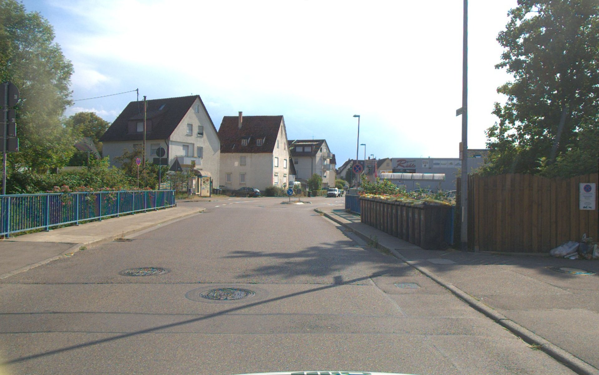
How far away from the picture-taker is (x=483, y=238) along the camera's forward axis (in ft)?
39.7

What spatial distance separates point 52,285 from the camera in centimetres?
787

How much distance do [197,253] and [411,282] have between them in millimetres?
5014

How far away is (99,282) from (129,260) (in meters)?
2.10

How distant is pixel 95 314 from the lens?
6.20 meters

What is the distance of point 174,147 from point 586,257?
179ft

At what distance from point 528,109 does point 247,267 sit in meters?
17.9

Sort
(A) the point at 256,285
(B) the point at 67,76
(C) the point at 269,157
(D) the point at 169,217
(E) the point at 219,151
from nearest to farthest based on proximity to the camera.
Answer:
(A) the point at 256,285 → (D) the point at 169,217 → (B) the point at 67,76 → (E) the point at 219,151 → (C) the point at 269,157

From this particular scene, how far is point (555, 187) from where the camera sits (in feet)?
39.3

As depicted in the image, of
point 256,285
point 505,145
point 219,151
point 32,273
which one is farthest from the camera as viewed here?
point 219,151

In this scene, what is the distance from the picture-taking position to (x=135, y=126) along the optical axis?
2517 inches

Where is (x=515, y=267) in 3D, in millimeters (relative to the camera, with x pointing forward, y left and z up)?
(9812, -4115, -1531)

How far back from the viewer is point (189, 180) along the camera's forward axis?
154 ft

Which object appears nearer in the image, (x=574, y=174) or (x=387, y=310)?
(x=387, y=310)

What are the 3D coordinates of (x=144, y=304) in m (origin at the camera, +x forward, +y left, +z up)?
(6.80, 2.15, -1.54)

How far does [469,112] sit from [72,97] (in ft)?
80.4

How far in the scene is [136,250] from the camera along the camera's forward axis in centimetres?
1177

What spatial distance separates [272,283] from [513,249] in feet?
21.9

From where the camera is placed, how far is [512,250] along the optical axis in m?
11.6

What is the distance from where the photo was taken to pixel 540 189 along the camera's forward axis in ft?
39.5

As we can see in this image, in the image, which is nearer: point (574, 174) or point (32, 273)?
point (32, 273)

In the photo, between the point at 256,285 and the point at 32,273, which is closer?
the point at 256,285

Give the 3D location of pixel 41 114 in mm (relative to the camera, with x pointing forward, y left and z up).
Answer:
(24308, 12710, 3197)
